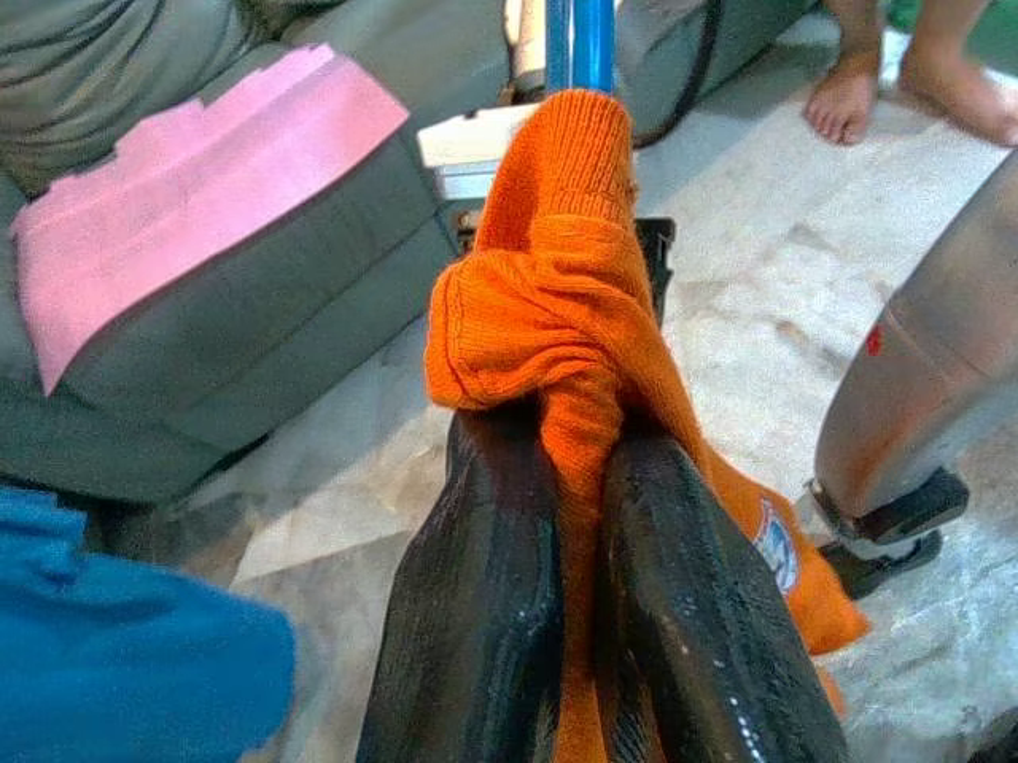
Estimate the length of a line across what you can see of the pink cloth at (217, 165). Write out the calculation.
Physical size ≈ 54.5 cm
Edge pixels: (22, 310), (355, 64)
Apparent size = √((355 − 22)² + (310 − 64)²) = 414 px
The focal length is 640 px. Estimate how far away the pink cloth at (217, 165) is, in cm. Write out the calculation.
Depth = focal length × physical size / apparent size = 640 × 54.5 / 414 = 84.3 cm
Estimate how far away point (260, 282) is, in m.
0.85
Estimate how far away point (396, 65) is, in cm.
88.4
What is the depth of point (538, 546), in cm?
6.4
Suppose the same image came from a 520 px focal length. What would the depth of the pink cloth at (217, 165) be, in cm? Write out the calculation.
Depth = focal length × physical size / apparent size = 520 × 54.5 / 414 = 68.5 cm
